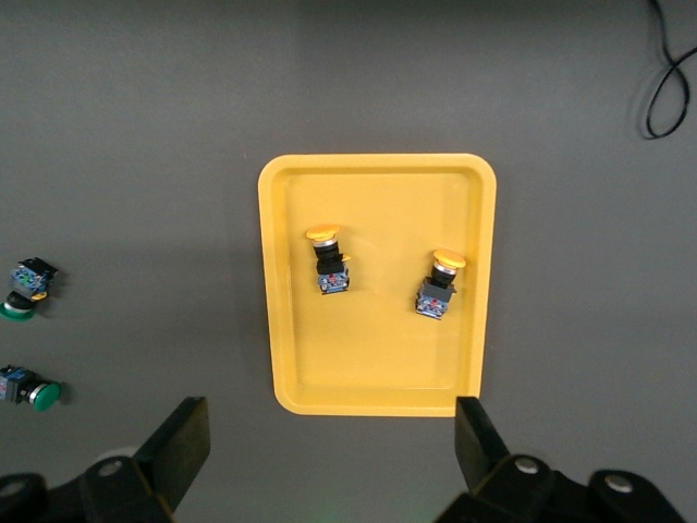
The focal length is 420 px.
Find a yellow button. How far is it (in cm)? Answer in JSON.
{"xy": [451, 260], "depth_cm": 48.4}
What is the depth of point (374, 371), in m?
0.567
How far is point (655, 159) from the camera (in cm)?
47.3
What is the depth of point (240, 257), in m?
0.535
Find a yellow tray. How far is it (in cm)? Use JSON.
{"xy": [354, 353], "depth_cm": 56.1}
